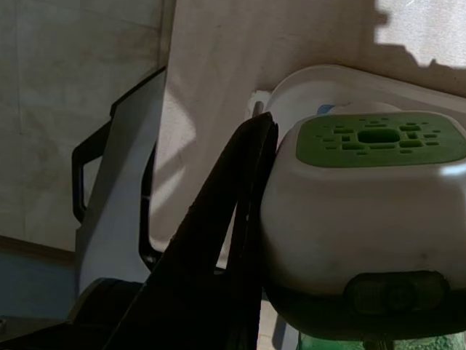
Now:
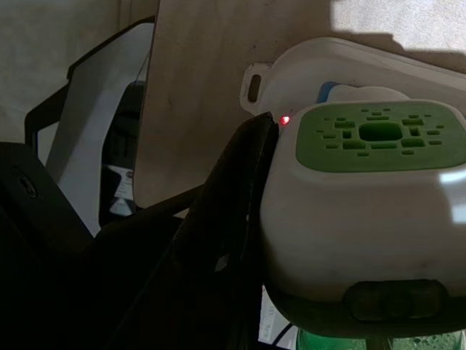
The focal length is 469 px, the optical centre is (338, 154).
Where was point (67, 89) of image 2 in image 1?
[110, 125]
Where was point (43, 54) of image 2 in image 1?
[90, 91]
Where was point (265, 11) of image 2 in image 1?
[262, 74]
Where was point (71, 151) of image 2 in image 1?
[113, 184]
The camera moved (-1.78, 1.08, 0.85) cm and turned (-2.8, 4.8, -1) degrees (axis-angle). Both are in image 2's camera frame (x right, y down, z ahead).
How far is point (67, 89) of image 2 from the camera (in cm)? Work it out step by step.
Match in image 1: (110, 125)
Lens distortion: small
Without the rotation = (110, 125) rotated by (2.8, -4.8, 1) degrees = (59, 95)
Shift in x = 59 - 67 = -8 px, too small to triangulate
Depth by eye: about 78.9 cm
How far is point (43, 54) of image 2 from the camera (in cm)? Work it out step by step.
Match in image 1: (90, 91)
Lens distortion: small
Without the rotation = (90, 91) rotated by (2.8, -4.8, 1) degrees = (36, 59)
Shift in x = 36 - 43 = -7 px, too small to triangulate
Depth by eye: about 102.3 cm
